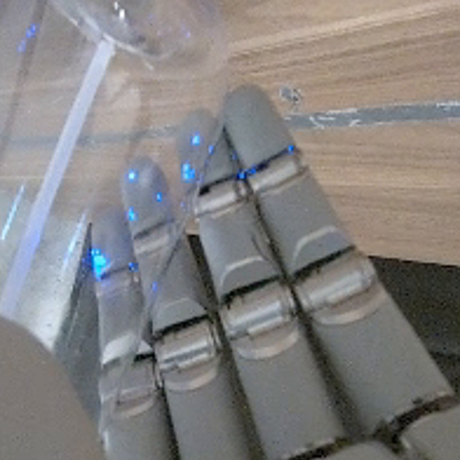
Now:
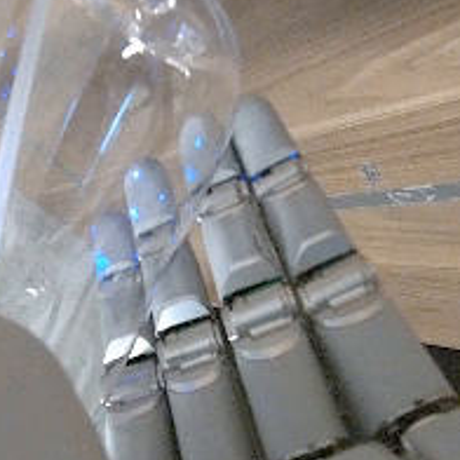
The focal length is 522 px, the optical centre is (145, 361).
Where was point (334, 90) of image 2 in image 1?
[257, 7]
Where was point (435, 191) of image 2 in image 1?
[360, 115]
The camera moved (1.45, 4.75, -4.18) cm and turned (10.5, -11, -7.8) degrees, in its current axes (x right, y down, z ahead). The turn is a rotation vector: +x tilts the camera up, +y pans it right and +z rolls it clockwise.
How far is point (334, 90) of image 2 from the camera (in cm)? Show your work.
Match in image 1: (257, 7)
Lens distortion: small, but non-square pixels can throw off triangulation
Estimated depth ≈ 32.2 cm
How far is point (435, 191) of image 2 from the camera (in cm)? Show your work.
Match in image 1: (360, 115)
Lens distortion: small, but non-square pixels can throw off triangulation
Estimated depth ≈ 36.0 cm
